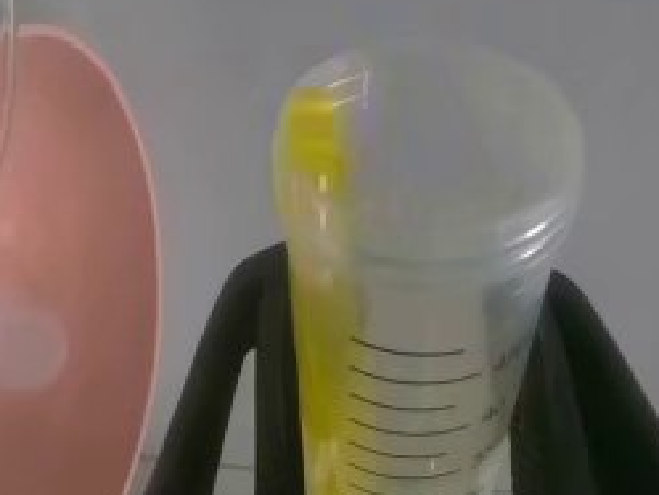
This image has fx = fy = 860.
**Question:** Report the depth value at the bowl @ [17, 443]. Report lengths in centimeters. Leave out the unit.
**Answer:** 25.8

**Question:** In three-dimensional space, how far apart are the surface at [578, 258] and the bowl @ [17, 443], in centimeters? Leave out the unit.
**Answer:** 22.2

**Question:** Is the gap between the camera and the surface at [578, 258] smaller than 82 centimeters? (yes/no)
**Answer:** yes

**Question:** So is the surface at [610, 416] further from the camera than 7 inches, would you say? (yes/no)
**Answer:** no

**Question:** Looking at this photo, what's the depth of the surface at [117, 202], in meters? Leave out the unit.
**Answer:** 0.270

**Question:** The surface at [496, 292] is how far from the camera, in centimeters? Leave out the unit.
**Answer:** 10.2

